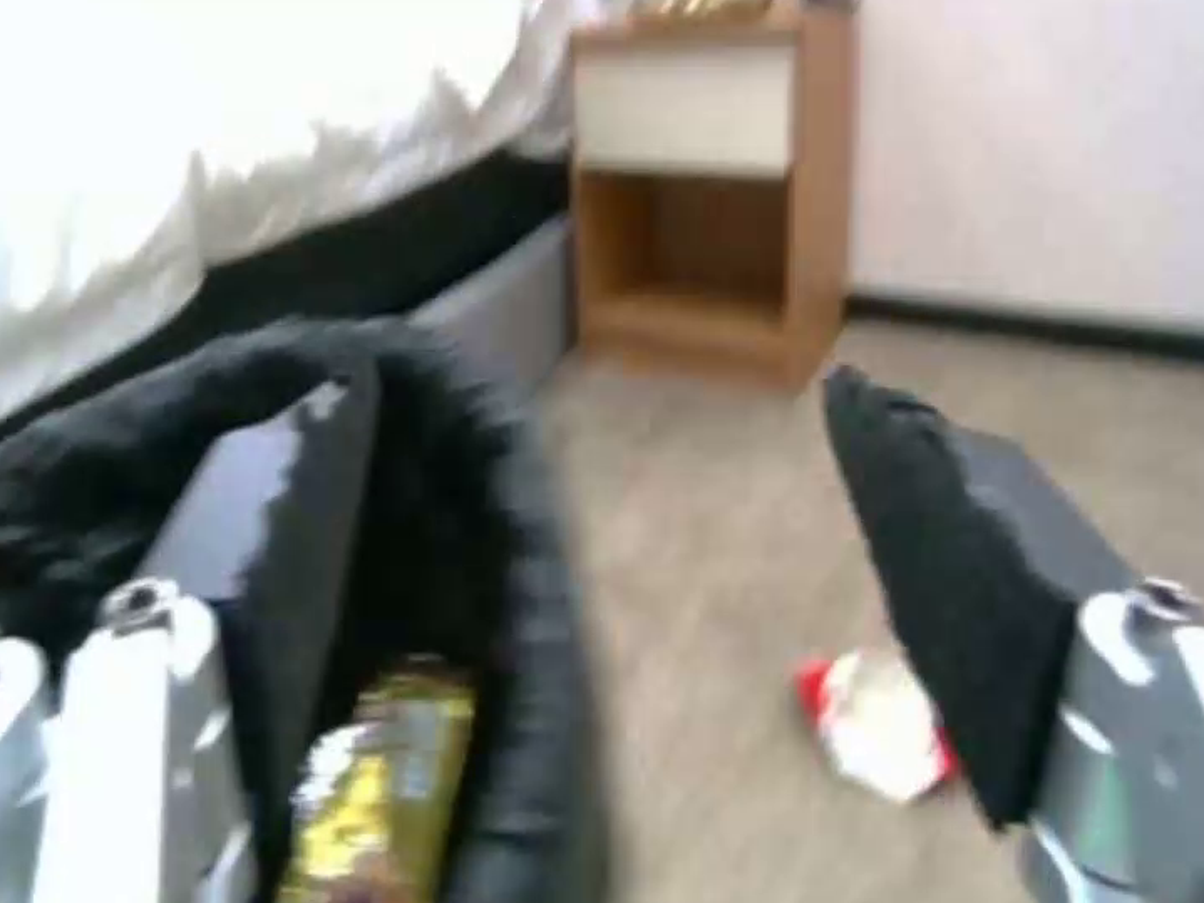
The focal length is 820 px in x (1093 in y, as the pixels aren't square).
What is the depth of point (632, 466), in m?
1.196
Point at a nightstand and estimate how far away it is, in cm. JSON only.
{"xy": [712, 128], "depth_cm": 125.7}
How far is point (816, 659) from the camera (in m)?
0.853
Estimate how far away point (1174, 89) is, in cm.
120.1
